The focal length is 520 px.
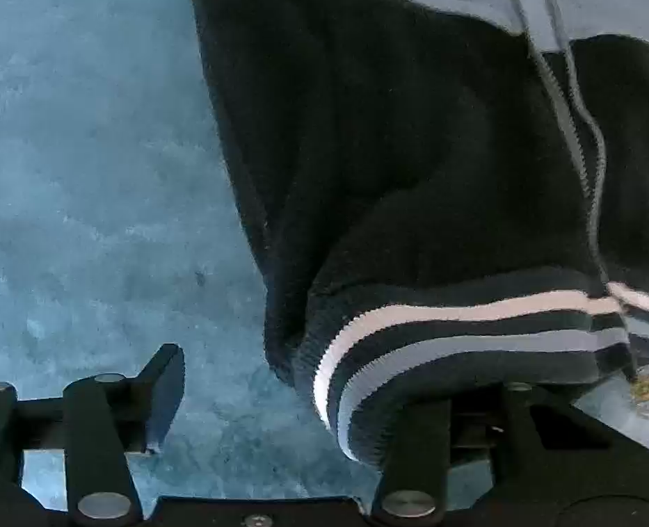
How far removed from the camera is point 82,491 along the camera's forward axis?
6.0 cm

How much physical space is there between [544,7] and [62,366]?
35.3 cm

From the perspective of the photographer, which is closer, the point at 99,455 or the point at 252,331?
the point at 99,455

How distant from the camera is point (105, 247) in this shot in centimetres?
21.9

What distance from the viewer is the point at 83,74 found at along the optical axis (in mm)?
235

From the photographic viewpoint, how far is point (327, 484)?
0.721 ft

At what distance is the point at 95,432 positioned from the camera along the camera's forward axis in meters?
0.08

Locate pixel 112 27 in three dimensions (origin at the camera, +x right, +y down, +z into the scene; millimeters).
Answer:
(-114, -129, 245)

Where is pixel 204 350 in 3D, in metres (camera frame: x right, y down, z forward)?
(-0.052, 0.039, 0.222)

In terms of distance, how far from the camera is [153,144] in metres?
0.23

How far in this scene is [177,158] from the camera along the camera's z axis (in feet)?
0.78

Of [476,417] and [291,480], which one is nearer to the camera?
[476,417]

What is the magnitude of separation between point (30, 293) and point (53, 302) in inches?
0.47

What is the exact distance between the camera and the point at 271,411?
0.729 ft

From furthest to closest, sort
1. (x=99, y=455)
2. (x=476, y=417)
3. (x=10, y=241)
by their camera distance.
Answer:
(x=10, y=241)
(x=476, y=417)
(x=99, y=455)

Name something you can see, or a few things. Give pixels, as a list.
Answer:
- striped hem [495,327]
- zip-up jacket [460,153]

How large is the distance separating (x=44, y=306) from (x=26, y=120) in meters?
0.10

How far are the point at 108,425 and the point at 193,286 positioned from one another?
0.494 feet
